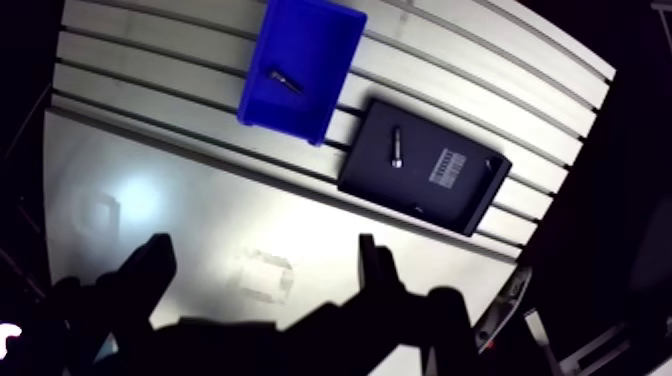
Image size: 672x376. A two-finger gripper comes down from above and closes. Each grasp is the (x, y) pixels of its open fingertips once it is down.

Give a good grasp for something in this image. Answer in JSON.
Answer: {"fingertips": [[383, 146], [408, 145]]}

